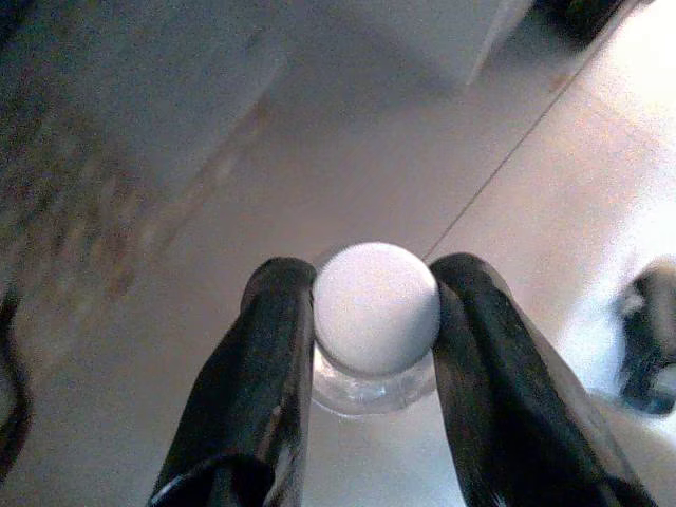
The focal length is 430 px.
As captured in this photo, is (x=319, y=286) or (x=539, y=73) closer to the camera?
(x=319, y=286)

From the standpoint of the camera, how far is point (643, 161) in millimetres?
589

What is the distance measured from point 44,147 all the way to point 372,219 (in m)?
0.66

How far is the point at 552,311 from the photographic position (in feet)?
1.98

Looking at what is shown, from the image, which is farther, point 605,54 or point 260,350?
point 605,54

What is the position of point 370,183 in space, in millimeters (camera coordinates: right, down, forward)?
(45, -107, 638)

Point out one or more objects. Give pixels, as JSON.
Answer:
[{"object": "pale tiled floor", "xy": [349, 138]}, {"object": "clear white-capped bottle", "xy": [376, 305]}]

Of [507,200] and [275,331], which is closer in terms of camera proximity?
[275,331]

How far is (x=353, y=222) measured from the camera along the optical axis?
0.64 metres

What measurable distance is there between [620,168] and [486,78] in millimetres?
224

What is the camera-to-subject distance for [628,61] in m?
0.59

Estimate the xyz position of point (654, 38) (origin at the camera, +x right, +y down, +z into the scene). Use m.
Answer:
(0.434, -0.299, 0.588)

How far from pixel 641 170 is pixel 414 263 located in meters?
0.66

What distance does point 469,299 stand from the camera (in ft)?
0.25

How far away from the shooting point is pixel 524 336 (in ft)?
0.22

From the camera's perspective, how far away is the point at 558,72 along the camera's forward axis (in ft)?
1.98

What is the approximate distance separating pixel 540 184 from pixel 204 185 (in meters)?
0.51

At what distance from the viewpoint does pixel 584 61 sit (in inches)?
23.56
